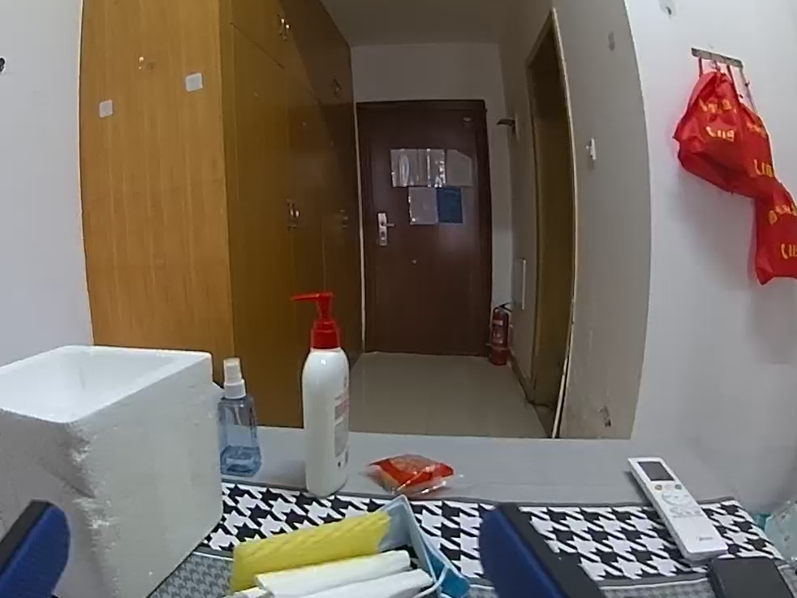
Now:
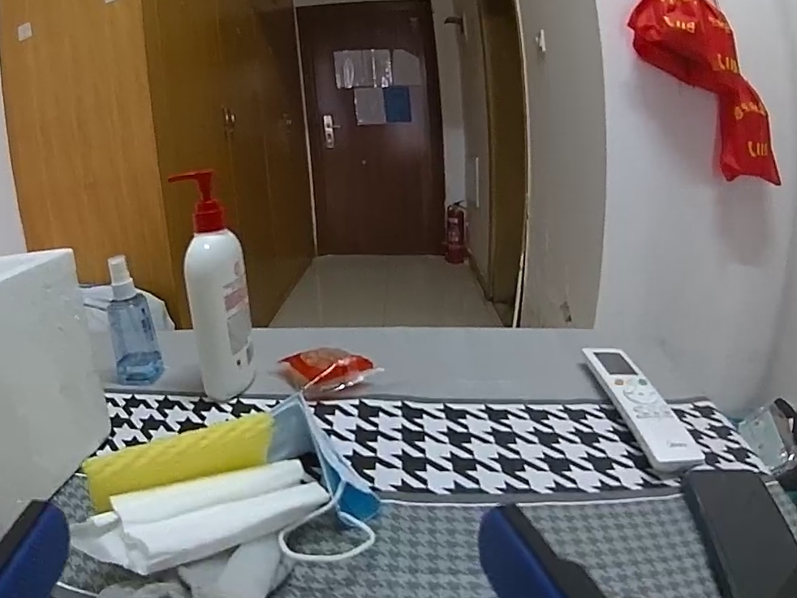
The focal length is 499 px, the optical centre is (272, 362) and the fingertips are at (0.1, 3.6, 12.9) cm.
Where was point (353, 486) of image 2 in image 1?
[452, 572]
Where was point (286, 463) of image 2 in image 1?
[395, 553]
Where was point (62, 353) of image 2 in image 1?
[195, 446]
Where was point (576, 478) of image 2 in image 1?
[622, 567]
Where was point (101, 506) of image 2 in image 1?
[244, 582]
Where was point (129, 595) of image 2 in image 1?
out of view
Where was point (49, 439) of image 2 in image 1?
[177, 519]
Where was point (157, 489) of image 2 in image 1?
[296, 570]
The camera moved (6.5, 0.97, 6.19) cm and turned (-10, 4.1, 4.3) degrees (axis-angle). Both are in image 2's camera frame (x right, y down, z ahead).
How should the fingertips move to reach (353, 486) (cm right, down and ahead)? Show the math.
Match in image 1: (452, 572)
Lens distortion: too large to triangulate
Depth by eye ≈ 27.5 cm
Right of the camera ≈ 4.6 cm
Down from the camera ≈ 7.0 cm
From the fingertips = (right, down, depth) − fingertips = (4.6, 7.0, 27.5) − (0.1, 3.6, 12.9) = (4.5, 3.4, 14.6) cm
Would closing now pinch that exact spot? no
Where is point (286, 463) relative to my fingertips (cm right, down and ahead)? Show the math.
Match in image 1: (395, 553)
Lens distortion: too large to triangulate
Depth by eye ≈ 30.1 cm
Right of the camera = (x − centre x) × depth ÷ focal length = (286 − 272) × 30.1 ÷ 499 = 0.8 cm
Down from the camera = (y − centre y) × depth ÷ focal length = (463 − 362) × 30.1 ÷ 499 = 6.1 cm
From the fingertips = (right, down, depth) − fingertips = (0.8, 6.1, 30.1) − (0.1, 3.6, 12.9) = (0.7, 2.5, 17.2) cm
Would closing now pinch that exact spot? no
